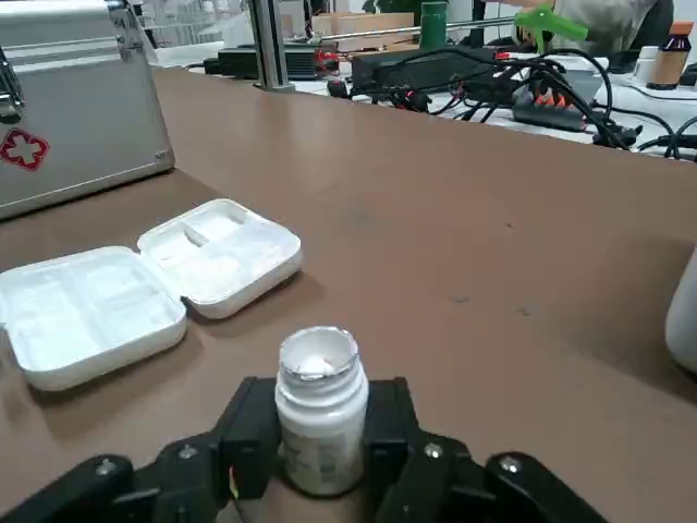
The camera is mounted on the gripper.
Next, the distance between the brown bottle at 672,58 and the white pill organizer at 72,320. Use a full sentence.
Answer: A straight line from the brown bottle at 672,58 to the white pill organizer at 72,320 would be 0.905 m long.
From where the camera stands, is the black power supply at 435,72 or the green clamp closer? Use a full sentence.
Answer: Looking at the black power supply at 435,72 and the green clamp, what sits nearer the lens is the black power supply.
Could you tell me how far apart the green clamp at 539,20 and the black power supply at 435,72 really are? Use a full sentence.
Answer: From the green clamp at 539,20 to the black power supply at 435,72 it is 0.429 m.
